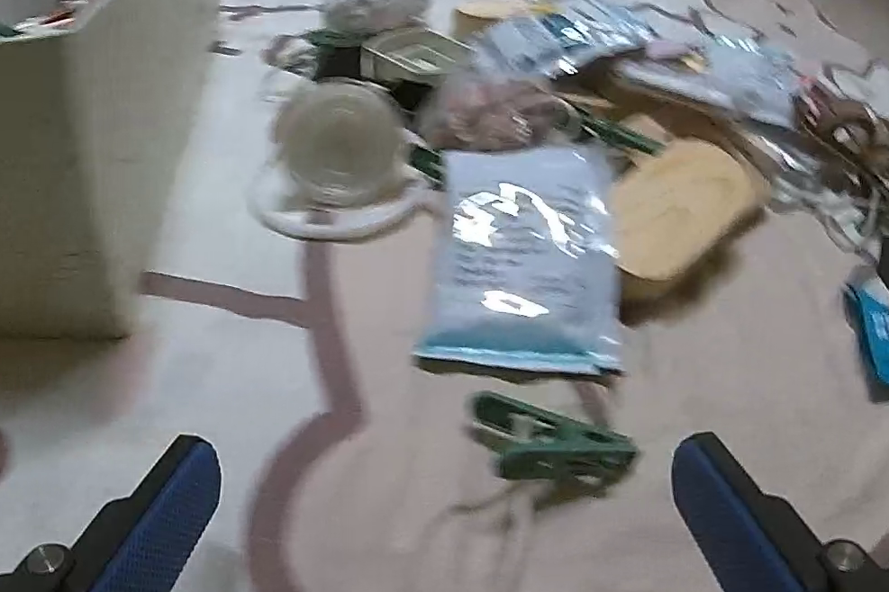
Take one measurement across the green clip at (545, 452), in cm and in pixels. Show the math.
True span ≈ 2.0 cm
Edges: (537, 480), (558, 413)
Span in pixels = √((558 − 537)² + (480 − 413)²) = 70 px
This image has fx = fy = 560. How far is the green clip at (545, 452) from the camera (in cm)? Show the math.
Depth = focal length × true span ÷ span in pixels = 560 × 2.0 ÷ 70 = 16.0 cm
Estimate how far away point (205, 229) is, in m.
0.22
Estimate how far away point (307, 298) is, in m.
0.19
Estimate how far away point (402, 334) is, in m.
0.18
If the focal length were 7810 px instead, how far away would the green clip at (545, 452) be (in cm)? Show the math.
Depth = focal length × true span ÷ span in pixels = 7810 × 2.0 ÷ 70 = 223.1 cm
